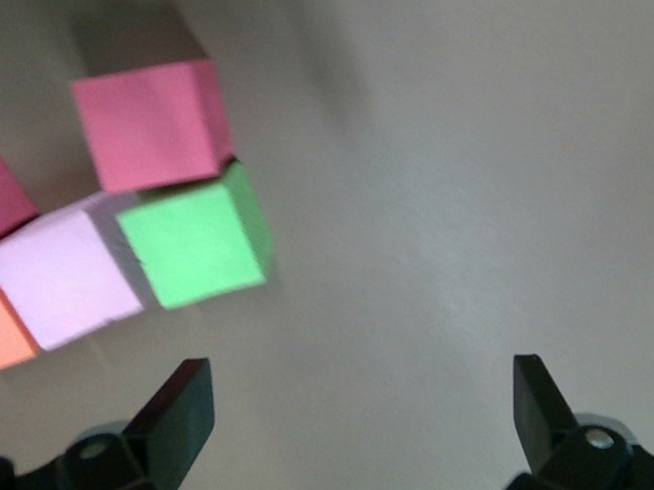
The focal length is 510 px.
Report fingertip-to-red block located at <152, 125> range.
A. 93 millimetres
B. 335 millimetres
C. 176 millimetres
D. 49 millimetres
C
Find the gripper displacement, left-right and up-down in the camera view, that aligns it with the green block located at <195, 239>.
A. 99 millimetres left / 11 millimetres up
B. 99 millimetres right / 11 millimetres up
A
my fingertips and the pink block located at <64, 278>: how far apart?
A. 134 millimetres
B. 205 millimetres
B
Quick check: fingertips to the green block located at <195, 239>, along the approach axis, how far?
A. 49 millimetres
B. 120 millimetres
C. 77 millimetres
B
